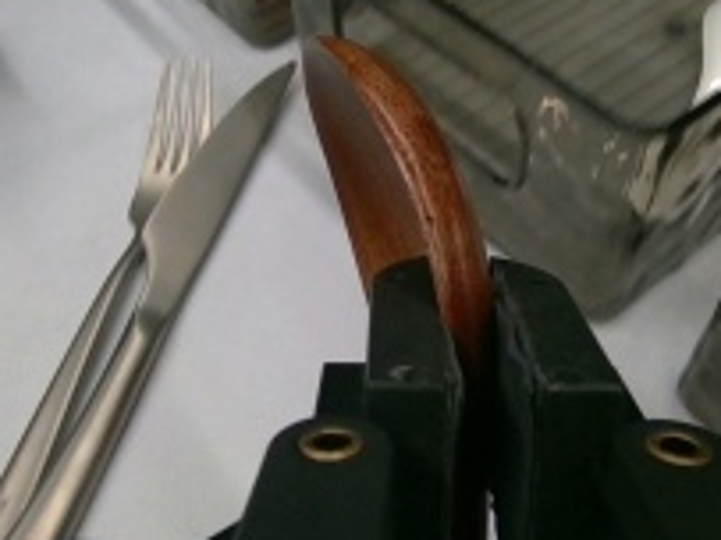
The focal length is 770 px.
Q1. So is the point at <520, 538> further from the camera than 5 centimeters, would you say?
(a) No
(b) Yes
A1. b

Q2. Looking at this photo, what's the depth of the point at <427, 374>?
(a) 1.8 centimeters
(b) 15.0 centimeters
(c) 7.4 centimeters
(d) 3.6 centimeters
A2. c

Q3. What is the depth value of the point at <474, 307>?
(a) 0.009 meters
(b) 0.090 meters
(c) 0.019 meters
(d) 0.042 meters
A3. b

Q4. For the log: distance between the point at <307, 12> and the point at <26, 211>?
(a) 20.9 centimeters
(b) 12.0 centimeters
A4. b

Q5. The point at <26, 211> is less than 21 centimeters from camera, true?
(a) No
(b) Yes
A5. a

